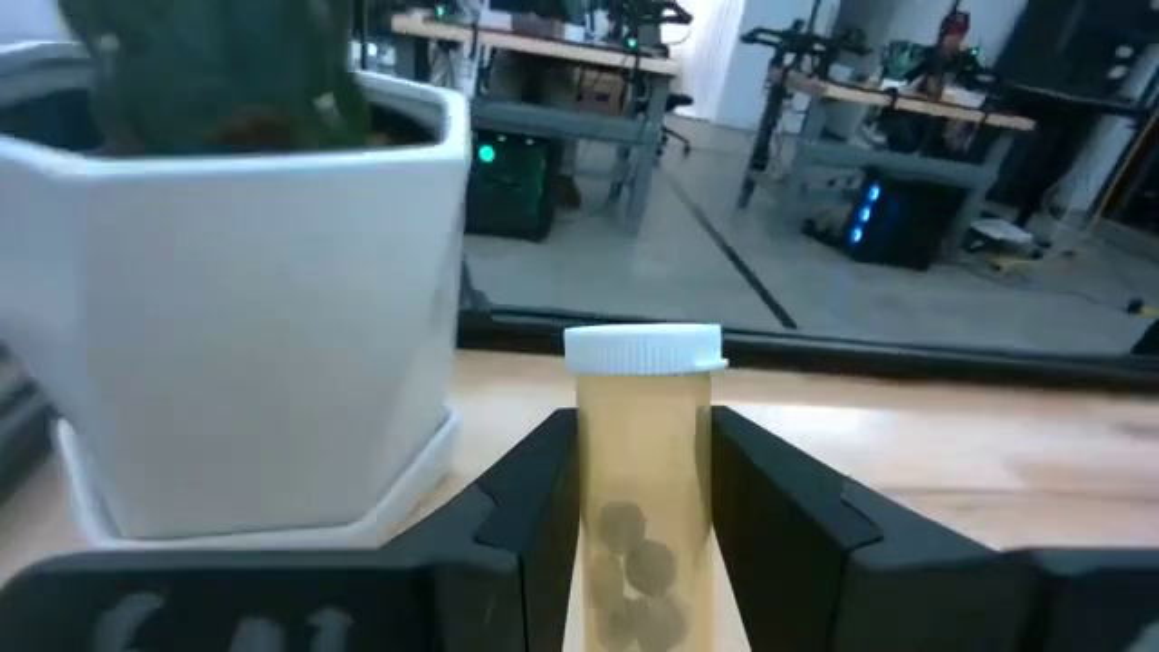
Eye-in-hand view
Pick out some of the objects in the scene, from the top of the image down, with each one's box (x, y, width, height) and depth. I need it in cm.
green cactus: [58, 0, 311, 156]; 13.6 cm
wooden desk: [391, 11, 288, 65]; 254.0 cm
white hexagonal plant pot: [0, 43, 471, 504]; 14.3 cm
wooden desk: [786, 71, 250, 61]; 318.3 cm
black computer tower: [465, 130, 96, 111]; 268.8 cm
black computer tower: [815, 168, 150, 102]; 331.4 cm
wooden desk: [0, 351, 1159, 301]; 31.0 cm
white pot saucer: [53, 409, 407, 142]; 17.0 cm

